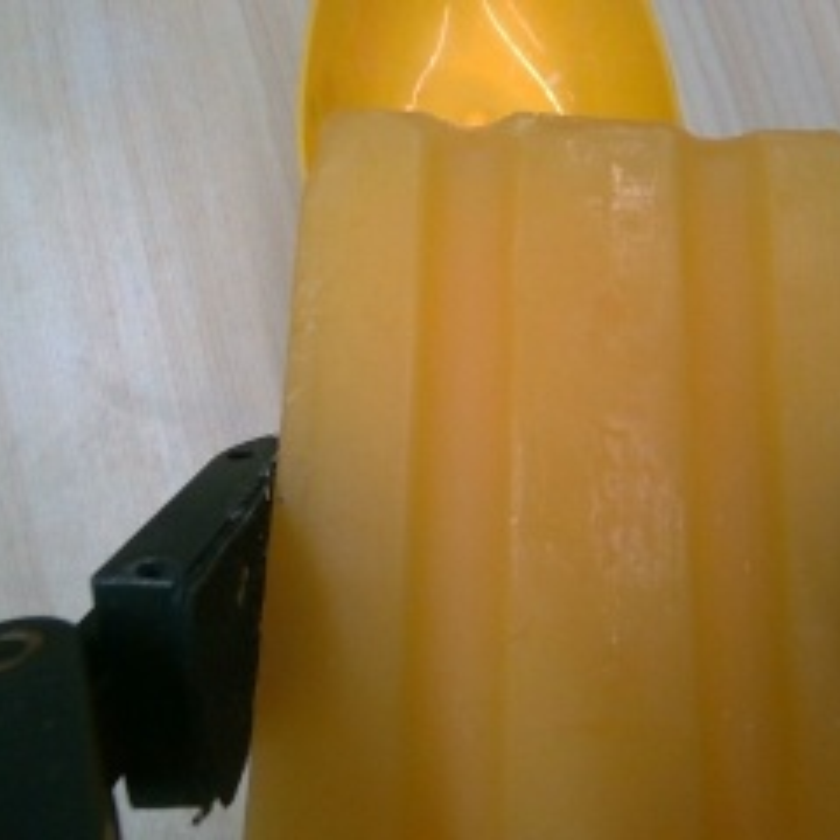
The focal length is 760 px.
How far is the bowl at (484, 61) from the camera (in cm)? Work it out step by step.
True size ≈ 10.1 cm
Edge pixels: (302, 86), (659, 41)
Apparent size = √((659 − 302)² + (86 − 41)²) = 360 px
Distance from the camera = focal length × true size ÷ apparent size = 760 × 10.1 ÷ 360 = 21.3 cm
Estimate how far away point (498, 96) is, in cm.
20.6
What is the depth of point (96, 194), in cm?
20.0
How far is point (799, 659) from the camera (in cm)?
7.6
